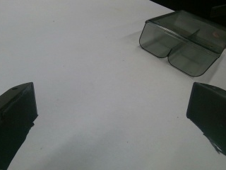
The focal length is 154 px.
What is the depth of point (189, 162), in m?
0.141
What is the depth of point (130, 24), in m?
0.375
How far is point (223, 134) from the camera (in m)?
0.072
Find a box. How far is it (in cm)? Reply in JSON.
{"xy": [186, 40], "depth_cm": 23.3}
